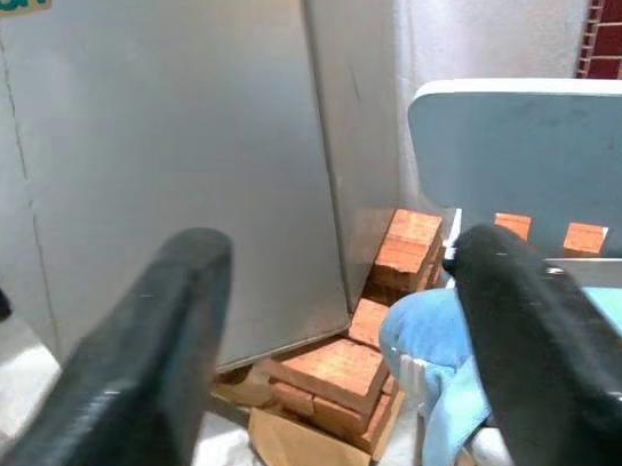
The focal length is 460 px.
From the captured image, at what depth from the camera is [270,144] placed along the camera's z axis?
0.533 m

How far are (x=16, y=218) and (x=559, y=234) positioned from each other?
25.65 inches

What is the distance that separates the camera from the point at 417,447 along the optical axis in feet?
2.672

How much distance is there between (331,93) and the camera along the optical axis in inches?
22.09

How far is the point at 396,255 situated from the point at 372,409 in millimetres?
297

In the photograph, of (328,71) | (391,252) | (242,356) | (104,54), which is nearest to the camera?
(104,54)

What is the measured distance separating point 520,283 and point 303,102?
1.546 ft

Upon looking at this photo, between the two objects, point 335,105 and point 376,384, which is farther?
point 376,384

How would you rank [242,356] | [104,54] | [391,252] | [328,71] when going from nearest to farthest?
[104,54] < [328,71] < [242,356] < [391,252]

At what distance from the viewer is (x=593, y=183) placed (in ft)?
1.695

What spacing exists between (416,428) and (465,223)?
0.423 m

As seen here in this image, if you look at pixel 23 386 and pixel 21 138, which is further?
pixel 23 386

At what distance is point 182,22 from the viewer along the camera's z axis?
0.434 metres

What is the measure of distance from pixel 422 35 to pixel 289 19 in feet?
1.488

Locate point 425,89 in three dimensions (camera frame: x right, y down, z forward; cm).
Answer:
(13.1, -16.4, 52.4)

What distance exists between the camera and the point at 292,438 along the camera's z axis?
2.623ft

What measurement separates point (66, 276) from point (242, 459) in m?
0.481

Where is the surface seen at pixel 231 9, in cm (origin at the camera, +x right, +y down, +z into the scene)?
(-7.7, -21.5, 43.9)

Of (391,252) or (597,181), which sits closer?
(597,181)

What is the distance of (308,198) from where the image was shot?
1.963 feet

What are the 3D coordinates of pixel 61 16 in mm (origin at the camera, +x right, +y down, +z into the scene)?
(-227, -197, 412)

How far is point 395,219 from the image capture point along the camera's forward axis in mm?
1006

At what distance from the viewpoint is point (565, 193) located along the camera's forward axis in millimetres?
539
